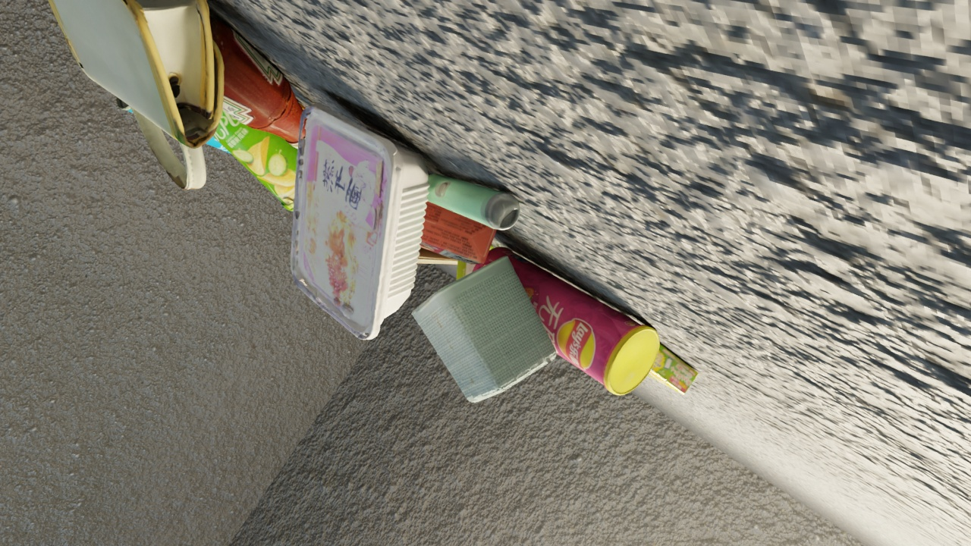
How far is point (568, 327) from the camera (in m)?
0.68
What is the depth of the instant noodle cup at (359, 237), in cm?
59.6
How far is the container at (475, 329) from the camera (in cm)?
68.6
